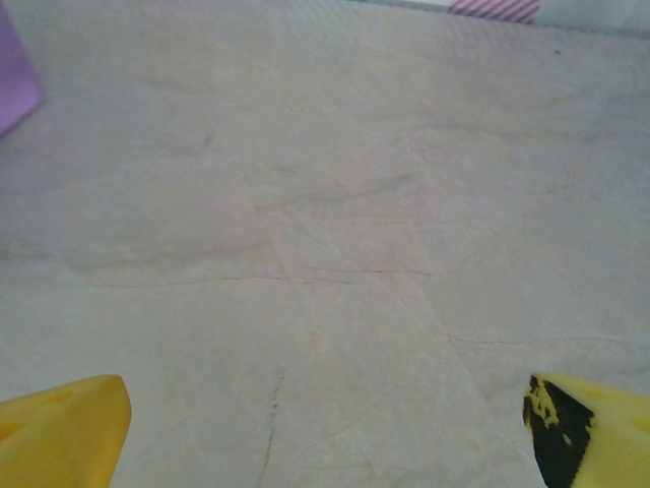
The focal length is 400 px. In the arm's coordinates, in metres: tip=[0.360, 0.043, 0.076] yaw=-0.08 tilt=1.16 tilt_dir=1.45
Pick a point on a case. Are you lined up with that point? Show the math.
Case: at (15, 82)
Going straight down, the gripper lands at: (310, 457)
Offset right in the picture ≈ -0.179 m
Offset up in the picture ≈ 0.189 m
Picture right, in the arm's axes = (cos(yaw), sin(yaw)) = (cos(-0.08), sin(-0.08)) = (0.997, -0.080)
Picture up, in the arm's axes = (-sin(yaw), cos(yaw)) = (0.080, 0.997)
Move = offset right × picture right + offset up × picture up = -0.179 × (0.997, -0.080) + 0.189 × (0.080, 0.997) = (-0.163, 0.203) m
Goal = tip + move = (0.360, 0.043) + (-0.163, 0.203) = (0.197, 0.246) m
Distance to move = √((-0.163)² + 0.203²) = 0.260 m
Lined up (within 0.02 m)? 0.260 ≥ 0.02, so no
